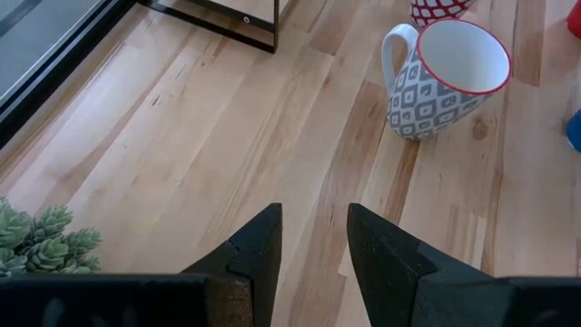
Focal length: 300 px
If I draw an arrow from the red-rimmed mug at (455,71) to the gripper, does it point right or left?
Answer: Left
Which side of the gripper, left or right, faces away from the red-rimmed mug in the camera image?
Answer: Left
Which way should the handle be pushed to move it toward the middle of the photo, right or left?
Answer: Left
